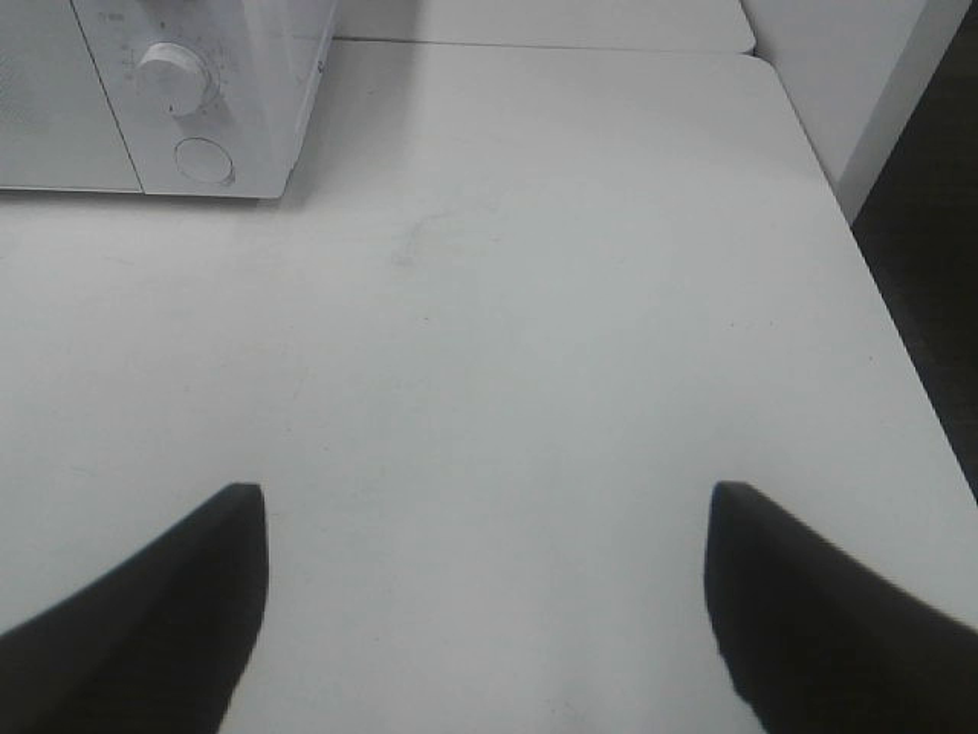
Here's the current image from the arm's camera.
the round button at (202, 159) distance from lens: 0.49 m
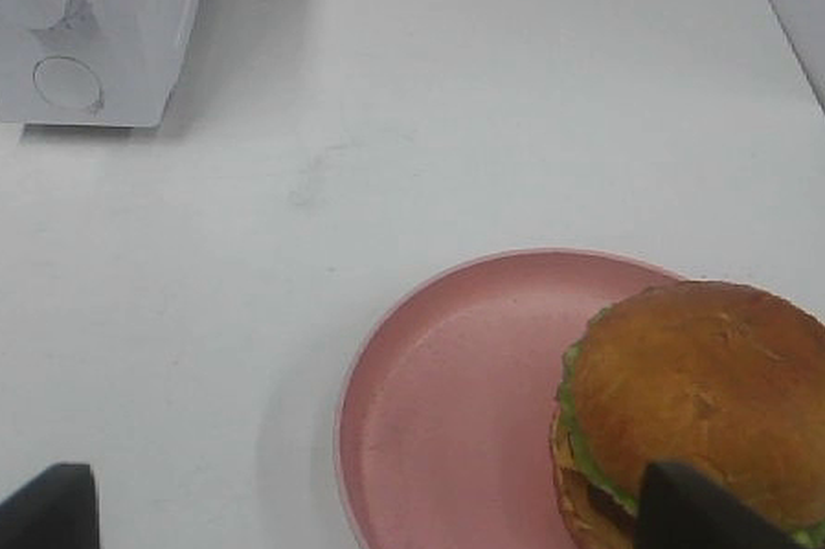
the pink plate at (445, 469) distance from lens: 0.38 m
